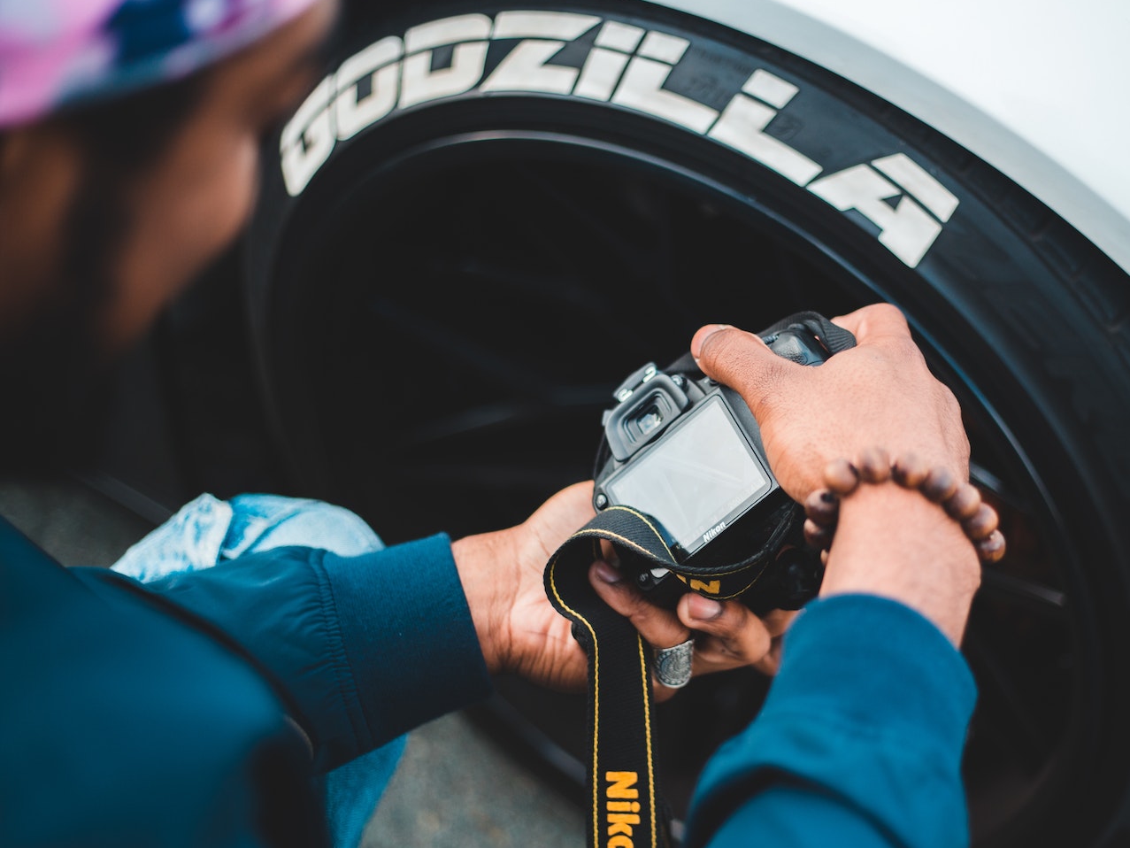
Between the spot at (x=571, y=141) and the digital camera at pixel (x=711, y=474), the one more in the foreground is the digital camera at pixel (x=711, y=474).
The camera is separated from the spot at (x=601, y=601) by 23.8 in.
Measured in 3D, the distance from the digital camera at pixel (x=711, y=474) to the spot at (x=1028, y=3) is 10.5 in.
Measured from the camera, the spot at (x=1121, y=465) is 23.6 in away.
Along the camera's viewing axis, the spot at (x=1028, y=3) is 21.8 in out.
